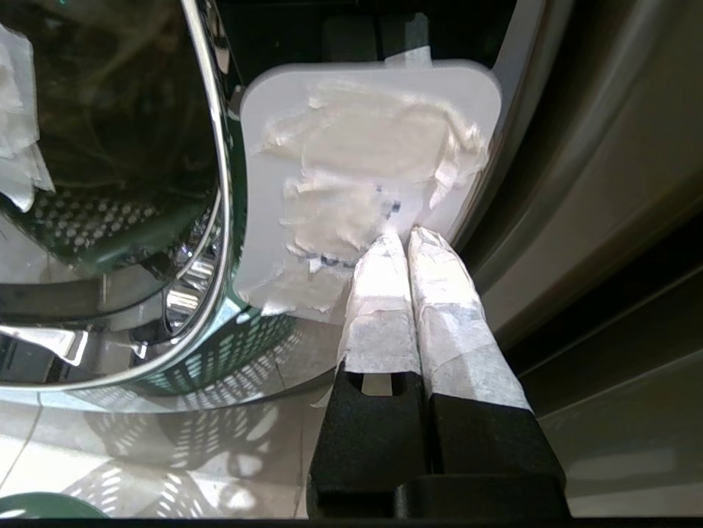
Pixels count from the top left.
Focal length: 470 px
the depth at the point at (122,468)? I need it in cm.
Its depth is about 59 centimetres.
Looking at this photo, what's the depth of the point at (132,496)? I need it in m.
Close to 0.57 metres.
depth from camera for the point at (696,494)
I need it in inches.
9 inches or so.
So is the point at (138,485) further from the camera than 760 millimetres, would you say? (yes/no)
no
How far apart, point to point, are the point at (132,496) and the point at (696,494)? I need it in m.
0.58 metres
